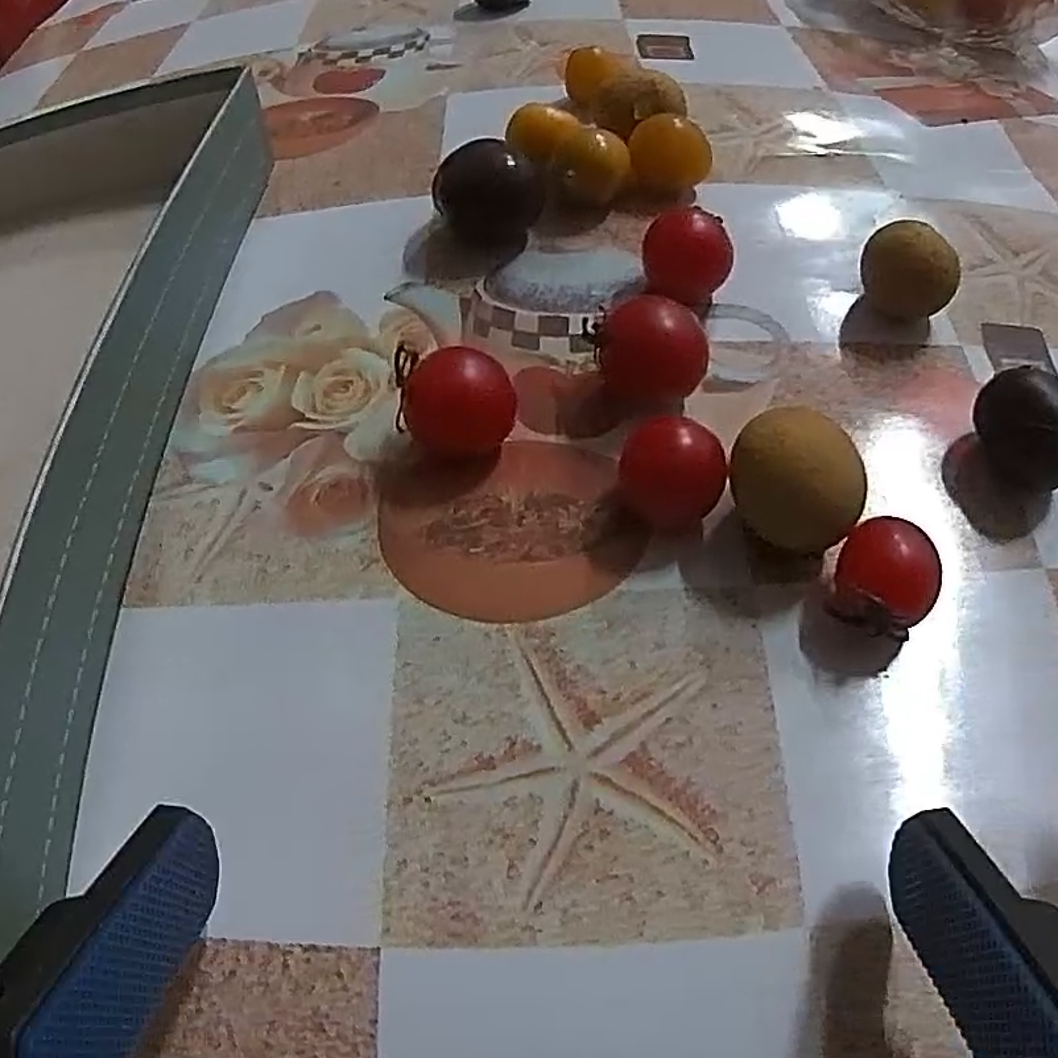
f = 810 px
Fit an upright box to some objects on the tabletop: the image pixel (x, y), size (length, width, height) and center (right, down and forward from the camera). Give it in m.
red cherry tomato: [888, 573], [0.019, 0.017, 0.016], [0.063, 0.010, 0.136] m
brown round fruit: [797, 479], [0.023, 0.021, 0.023], [0.048, -0.007, 0.144] m
red cherry tomato: [673, 470], [0.018, 0.016, 0.018], [0.026, -0.009, 0.150] m
red cherry tomato: [458, 401], [0.020, 0.017, 0.020], [-0.013, -0.022, 0.159] m
red cherry tomato: [652, 347], [0.020, 0.016, 0.022], [0.025, -0.033, 0.164] m

